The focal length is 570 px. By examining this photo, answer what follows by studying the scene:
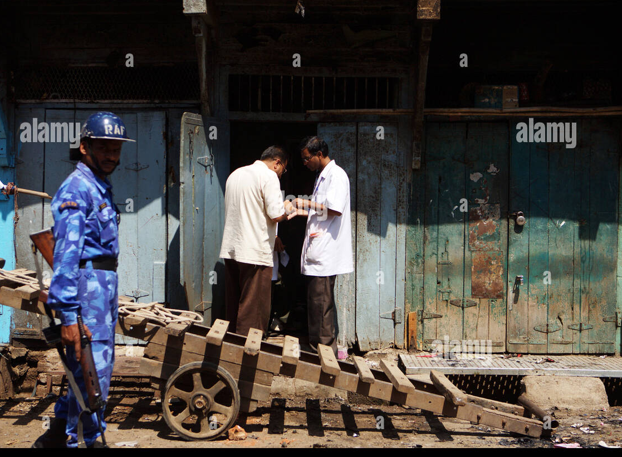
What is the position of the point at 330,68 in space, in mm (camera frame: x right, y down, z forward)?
(215, -1772, 6300)

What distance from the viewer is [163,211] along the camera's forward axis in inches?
241

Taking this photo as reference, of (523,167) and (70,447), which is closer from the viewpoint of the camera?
(70,447)

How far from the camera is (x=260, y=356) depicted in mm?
4345

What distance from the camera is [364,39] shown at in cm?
626

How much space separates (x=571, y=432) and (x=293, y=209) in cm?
313

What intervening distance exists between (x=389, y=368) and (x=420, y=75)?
2933mm

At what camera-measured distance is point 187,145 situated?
5.51 m

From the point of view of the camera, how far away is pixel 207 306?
232 inches

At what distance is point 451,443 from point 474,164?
119 inches

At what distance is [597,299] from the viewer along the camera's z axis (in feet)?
20.2

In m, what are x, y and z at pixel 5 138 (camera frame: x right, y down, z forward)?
(-3.25, -0.96, 5.98)

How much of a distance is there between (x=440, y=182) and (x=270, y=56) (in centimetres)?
233

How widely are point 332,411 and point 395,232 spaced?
2.02m

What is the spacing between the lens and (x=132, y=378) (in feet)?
18.4

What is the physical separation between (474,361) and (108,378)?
3803mm

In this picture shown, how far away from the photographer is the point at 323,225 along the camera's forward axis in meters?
5.57

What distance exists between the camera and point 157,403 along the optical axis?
5.24 metres

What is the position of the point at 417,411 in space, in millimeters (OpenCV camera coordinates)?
(1000, 1716, 5355)

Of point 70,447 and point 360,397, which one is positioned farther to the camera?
point 360,397
